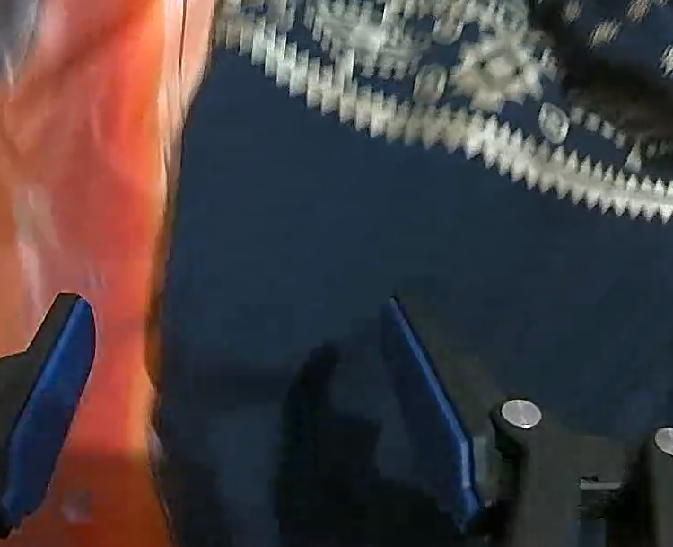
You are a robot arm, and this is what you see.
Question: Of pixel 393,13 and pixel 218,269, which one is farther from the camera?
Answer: pixel 393,13

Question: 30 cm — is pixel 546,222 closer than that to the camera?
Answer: yep

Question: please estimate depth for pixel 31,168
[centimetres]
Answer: about 17.4 cm

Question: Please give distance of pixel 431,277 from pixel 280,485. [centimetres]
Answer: about 7.4 cm

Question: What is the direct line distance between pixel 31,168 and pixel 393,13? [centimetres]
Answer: about 15.4 cm

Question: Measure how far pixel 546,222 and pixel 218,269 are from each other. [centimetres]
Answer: about 10.4 cm

